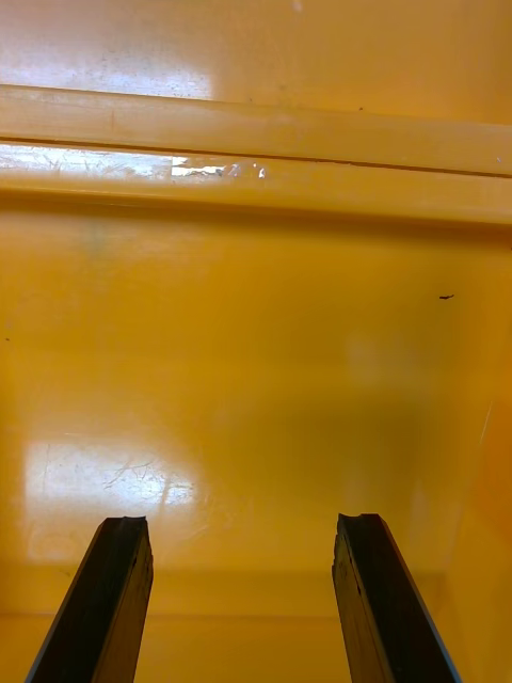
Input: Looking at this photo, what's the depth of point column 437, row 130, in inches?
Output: 5.4 in
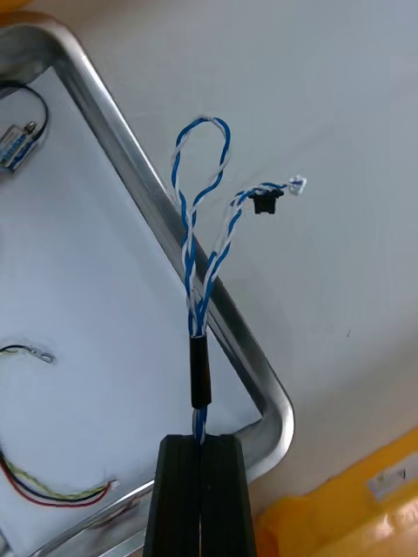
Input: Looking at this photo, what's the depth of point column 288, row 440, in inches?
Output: 9.1 in
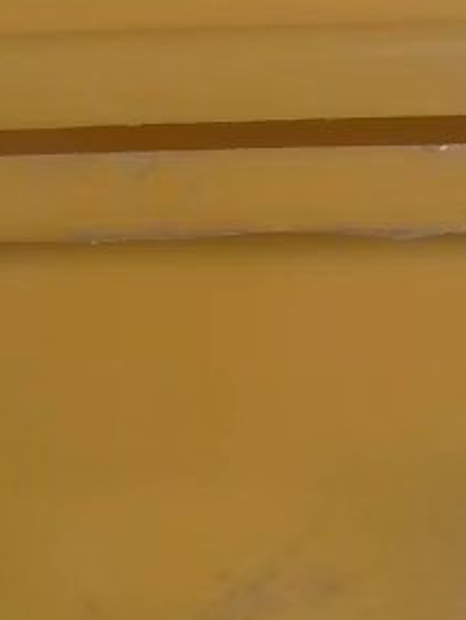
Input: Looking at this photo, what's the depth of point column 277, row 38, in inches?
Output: 6.0 in
